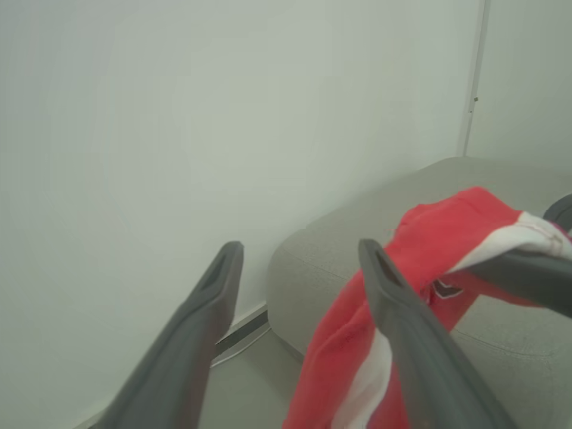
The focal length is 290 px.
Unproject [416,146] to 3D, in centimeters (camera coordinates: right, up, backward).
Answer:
(50.3, 26.1, -109.2)

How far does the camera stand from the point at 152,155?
54.7 cm

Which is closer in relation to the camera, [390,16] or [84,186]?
[84,186]

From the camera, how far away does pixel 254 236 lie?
76.6cm

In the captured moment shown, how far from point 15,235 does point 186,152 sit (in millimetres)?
297

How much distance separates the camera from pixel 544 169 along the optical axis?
92.5cm

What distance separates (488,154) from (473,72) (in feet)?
1.01

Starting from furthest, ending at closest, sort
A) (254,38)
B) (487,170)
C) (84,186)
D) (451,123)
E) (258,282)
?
(451,123), (487,170), (258,282), (254,38), (84,186)

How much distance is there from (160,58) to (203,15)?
0.11 m

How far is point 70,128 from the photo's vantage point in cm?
45.4

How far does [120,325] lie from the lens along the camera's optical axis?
588 mm

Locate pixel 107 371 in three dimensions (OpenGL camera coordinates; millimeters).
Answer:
(-365, -322, -591)

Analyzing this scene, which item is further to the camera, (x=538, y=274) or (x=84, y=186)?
(x=84, y=186)

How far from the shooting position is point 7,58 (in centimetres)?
38.7

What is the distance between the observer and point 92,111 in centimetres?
46.7

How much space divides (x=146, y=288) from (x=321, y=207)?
51.4 cm

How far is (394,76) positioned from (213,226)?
2.345ft

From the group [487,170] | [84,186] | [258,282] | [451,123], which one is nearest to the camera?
[84,186]

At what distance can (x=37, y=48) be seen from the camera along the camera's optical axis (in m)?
0.40

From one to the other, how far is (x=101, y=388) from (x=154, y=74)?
2.041 ft

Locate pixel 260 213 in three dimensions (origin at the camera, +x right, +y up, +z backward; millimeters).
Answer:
(-64, 4, -760)

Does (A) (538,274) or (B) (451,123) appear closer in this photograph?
(A) (538,274)

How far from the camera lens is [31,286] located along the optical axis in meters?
0.47
